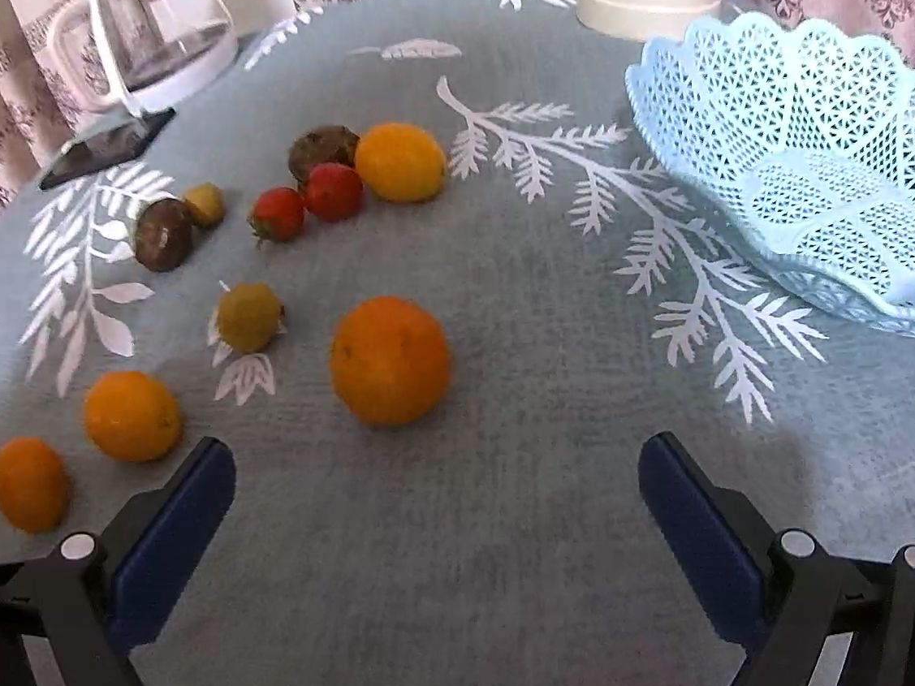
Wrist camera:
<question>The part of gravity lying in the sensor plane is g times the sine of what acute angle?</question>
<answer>About 38 deg.</answer>
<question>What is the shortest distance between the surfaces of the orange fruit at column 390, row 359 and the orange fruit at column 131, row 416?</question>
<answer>About 7 cm.</answer>
